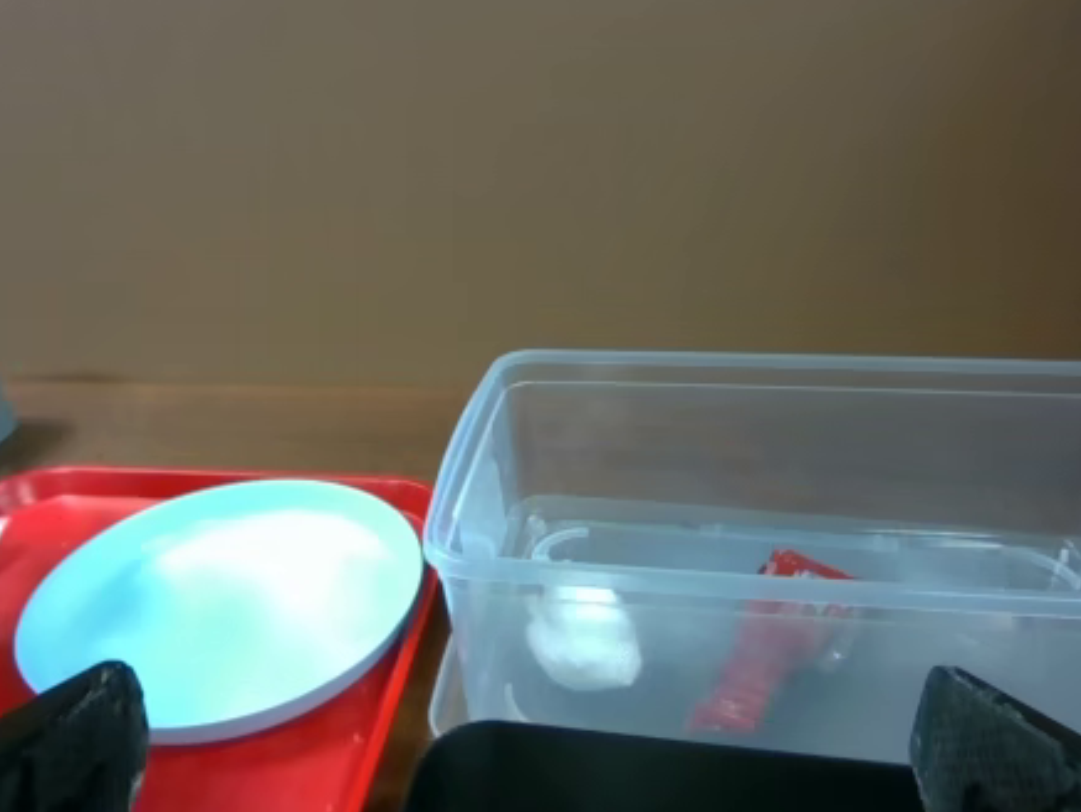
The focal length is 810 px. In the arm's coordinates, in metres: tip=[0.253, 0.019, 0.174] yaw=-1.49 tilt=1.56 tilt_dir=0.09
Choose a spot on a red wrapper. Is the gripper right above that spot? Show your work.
Red wrapper: pixel (773, 634)
Where the gripper would land: below the image
Offset right in the image ≈ 0.075 m
Offset up in the image ≈ 0.133 m
Image right, in the arm's axes = (cos(yaw), sin(yaw)) = (cos(-1.49), sin(-1.49)) = (0.081, -0.997)
Image up, in the arm's axes = (-sin(yaw), cos(yaw)) = (0.997, 0.081)
Move = offset right × image right + offset up × image up = 0.075 × (0.081, -0.997) + 0.133 × (0.997, 0.081) = (0.139, -0.064) m
Target = tip + move = (0.253, 0.019) + (0.139, -0.064) = (0.392, -0.045) m
Distance to move = √(0.139² + (-0.064)²) = 0.153 m
Lined up (within 0.02 m)? 0.153 ≥ 0.02, so no
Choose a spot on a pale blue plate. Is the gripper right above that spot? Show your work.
Pale blue plate: pixel (216, 612)
Where the gripper would land: below the image
Offset right in the image ≈ -0.158 m
Offset up in the image ≈ 0.234 m
Image right, in the arm's axes = (cos(yaw), sin(yaw)) = (cos(-1.49), sin(-1.49)) = (0.081, -0.997)
Image up, in the arm's axes = (-sin(yaw), cos(yaw)) = (0.997, 0.081)
Move = offset right × image right + offset up × image up = -0.158 × (0.081, -0.997) + 0.234 × (0.997, 0.081) = (0.221, 0.176) m
Target = tip + move = (0.253, 0.019) + (0.221, 0.176) = (0.474, 0.195) m
Distance to move = √(0.221² + 0.176²) = 0.283 m
Lined up (within 0.02 m)? 0.283 ≥ 0.02, so no
